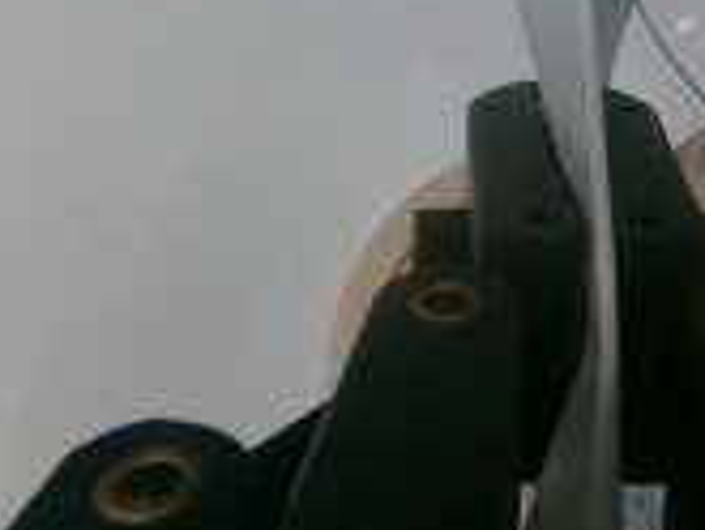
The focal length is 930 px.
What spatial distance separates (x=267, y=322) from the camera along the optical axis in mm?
254

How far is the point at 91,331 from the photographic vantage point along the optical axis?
0.262 meters

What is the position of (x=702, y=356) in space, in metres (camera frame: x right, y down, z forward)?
(0.028, 0.007, 0.071)

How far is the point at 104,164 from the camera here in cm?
26.4

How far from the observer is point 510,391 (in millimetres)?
69

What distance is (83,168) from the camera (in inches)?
10.43

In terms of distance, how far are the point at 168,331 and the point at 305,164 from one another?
5.7 centimetres

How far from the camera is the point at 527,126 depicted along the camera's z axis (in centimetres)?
11.1

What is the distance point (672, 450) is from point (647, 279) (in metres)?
0.016

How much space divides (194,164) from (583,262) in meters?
0.187

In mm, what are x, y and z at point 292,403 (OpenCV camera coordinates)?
(-15, 36, 252)

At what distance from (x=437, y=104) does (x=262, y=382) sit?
0.286ft

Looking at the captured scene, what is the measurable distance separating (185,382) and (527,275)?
183 millimetres

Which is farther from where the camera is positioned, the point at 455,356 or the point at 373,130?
the point at 373,130

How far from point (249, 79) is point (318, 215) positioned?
4.3cm

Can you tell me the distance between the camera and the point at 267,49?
25.7 cm

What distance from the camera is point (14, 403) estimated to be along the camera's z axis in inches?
10.44

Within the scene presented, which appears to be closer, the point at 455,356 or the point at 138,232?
the point at 455,356

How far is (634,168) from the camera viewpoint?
0.317ft

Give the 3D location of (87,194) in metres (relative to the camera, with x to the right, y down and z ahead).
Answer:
(-0.071, -0.020, 0.264)

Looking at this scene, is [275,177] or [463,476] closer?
[463,476]
